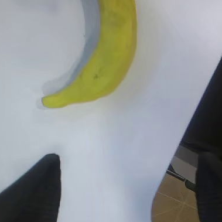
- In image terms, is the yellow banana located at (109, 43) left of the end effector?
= yes
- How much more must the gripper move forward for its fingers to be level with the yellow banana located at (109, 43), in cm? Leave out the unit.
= 14.6
